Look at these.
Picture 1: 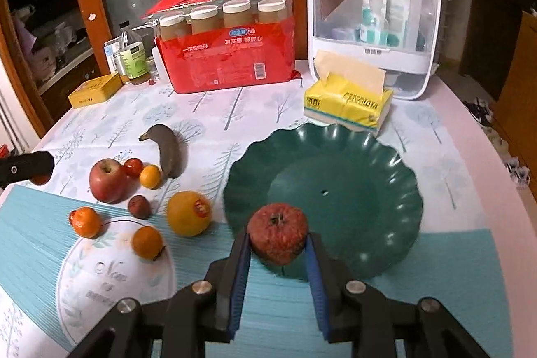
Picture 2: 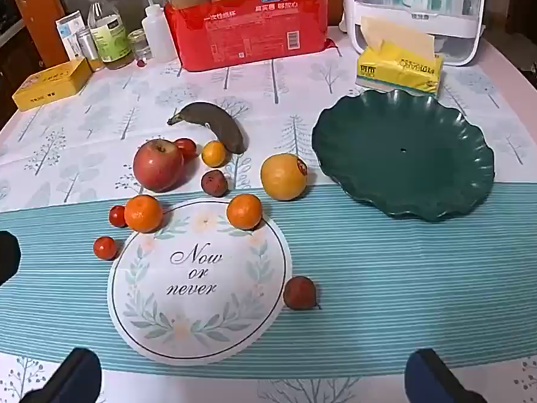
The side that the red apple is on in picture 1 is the left.
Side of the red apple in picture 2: left.
